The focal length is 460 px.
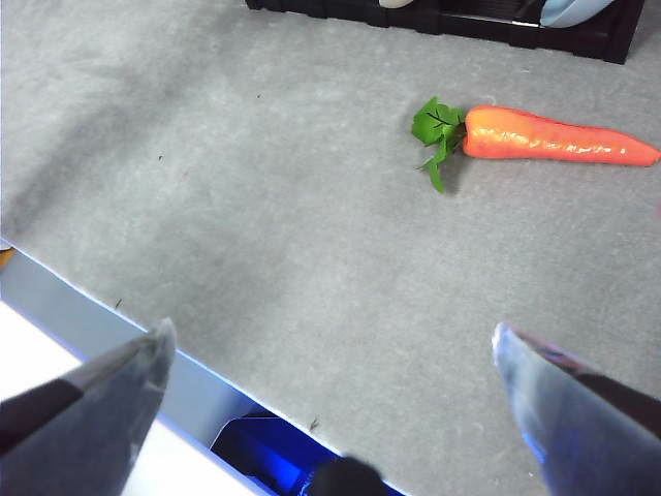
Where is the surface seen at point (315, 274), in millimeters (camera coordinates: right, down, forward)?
(-19, 23, 389)

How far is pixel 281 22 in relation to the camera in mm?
524

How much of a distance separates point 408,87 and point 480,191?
13.1cm

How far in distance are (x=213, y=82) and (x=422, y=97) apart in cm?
23.6

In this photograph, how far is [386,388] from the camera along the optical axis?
338mm

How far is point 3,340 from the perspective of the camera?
45.3cm

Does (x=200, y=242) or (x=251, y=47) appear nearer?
(x=200, y=242)

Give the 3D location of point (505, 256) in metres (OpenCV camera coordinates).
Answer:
(0.126, 0.008, 0.352)

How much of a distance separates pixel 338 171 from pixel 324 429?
0.716 feet

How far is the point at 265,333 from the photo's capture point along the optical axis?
38.0cm

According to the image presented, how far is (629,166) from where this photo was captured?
35.4 cm

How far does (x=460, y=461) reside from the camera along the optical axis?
0.308 meters

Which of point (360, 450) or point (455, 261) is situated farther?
point (455, 261)

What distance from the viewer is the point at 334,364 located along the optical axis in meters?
0.355

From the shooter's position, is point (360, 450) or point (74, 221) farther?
point (74, 221)

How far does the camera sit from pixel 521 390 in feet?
0.389

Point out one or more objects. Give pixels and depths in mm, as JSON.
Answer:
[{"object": "carrot", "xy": [559, 137], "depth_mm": 349}]

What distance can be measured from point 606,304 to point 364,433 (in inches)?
7.49
